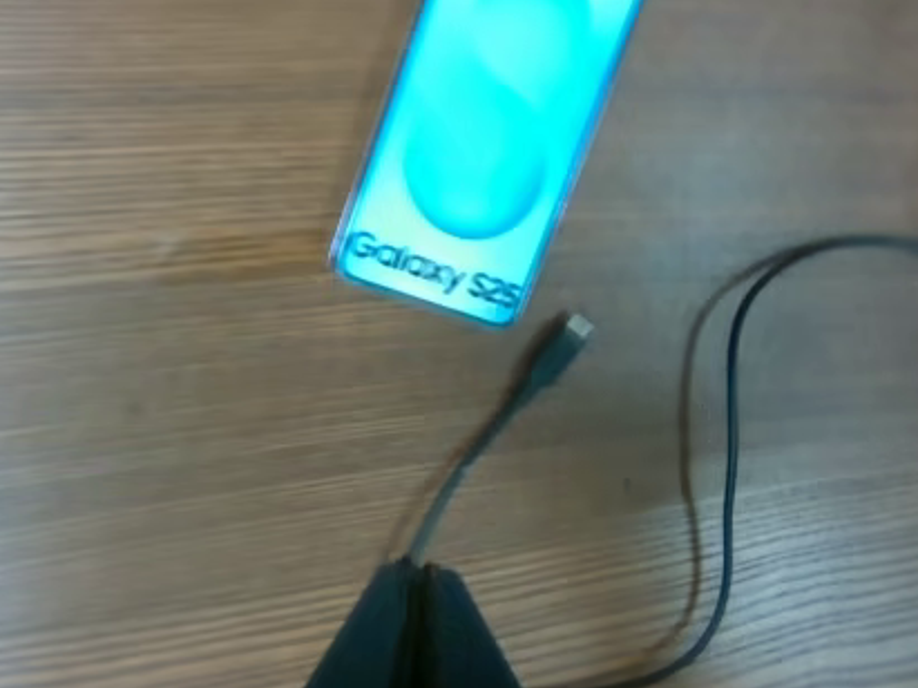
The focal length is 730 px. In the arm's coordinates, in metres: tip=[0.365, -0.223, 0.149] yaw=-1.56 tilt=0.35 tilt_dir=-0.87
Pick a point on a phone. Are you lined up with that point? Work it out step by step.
Phone: at (530, 5)
Where the gripper would land: (293, 338)
Gap right in the image ~ 0.077 m
Gap up in the image ~ 0.108 m
Image right, in the arm's axes = (cos(yaw), sin(yaw)) = (cos(-1.56), sin(-1.56)) = (0.011, -1.000)
Image up, in the arm's axes = (-sin(yaw), cos(yaw)) = (1.000, 0.011)
Move = gap right * image right + gap up * image up = 0.077 * (0.011, -1.000) + 0.108 * (1.000, 0.011) = (0.109, -0.076) m
New position = tip + move = (0.365, -0.223) + (0.109, -0.076) = (0.474, -0.299) m
Length of the move = sqrt(0.109**2 + (-0.076)**2) = 0.133 m
Lined up (within 0.02 m)? 0.133 >= 0.02, so no
